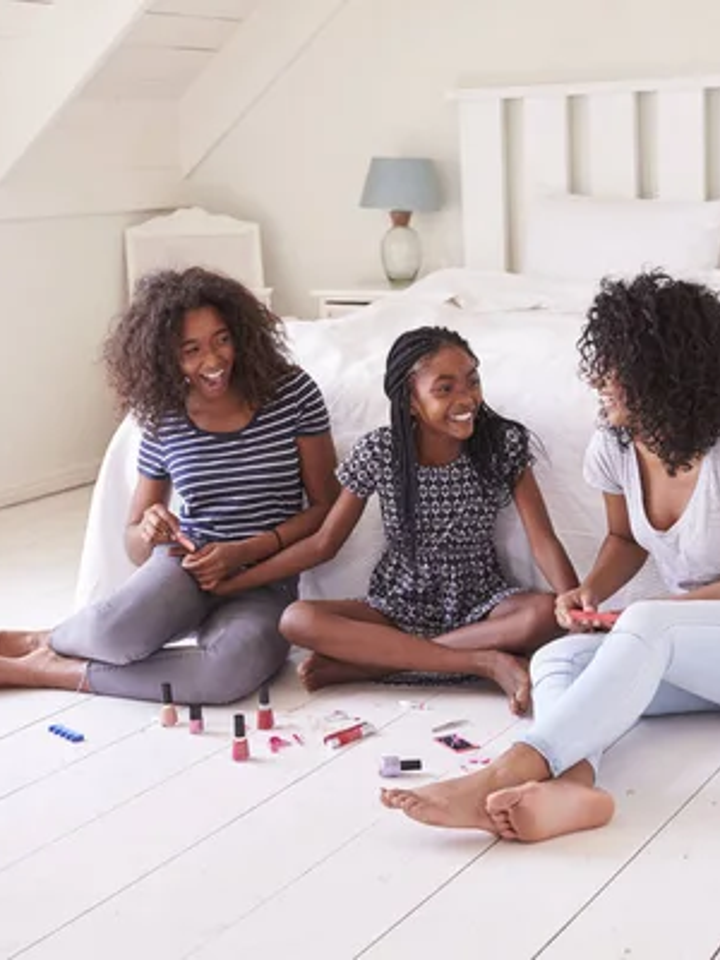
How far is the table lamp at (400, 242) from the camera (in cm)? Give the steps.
Endpoints: (402, 157), (398, 287)
True span ≈ 37.5 cm
Span in the image = √((402 - 398)² + (287 - 157)²) = 130 px
Focal length ≈ 1610 px
Depth = focal length · true span / span in the image = 1610 · 37.5 / 130 = 464.4 cm
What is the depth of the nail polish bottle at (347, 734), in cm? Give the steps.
Endpoints: (324, 744), (371, 726)
True span ≈ 7.6 cm
Span in the image = √((371 - 324)² + (744 - 726)²) = 50 px
Depth = focal length · true span / span in the image = 1610 · 7.6 / 50 = 244.7 cm
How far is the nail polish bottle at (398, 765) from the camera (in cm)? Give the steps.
Endpoints: (379, 768), (423, 768)
True span ≈ 6.4 cm
Span in the image = 423 - 379 = 44 px
Depth = focal length · true span / span in the image = 1610 · 6.4 / 44 = 234.2 cm
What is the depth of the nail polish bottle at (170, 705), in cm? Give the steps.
Endpoints: (168, 682), (168, 727)
True span ≈ 7.4 cm
Span in the image = 727 - 682 = 45 px
Depth = focal length · true span / span in the image = 1610 · 7.4 / 45 = 264.8 cm
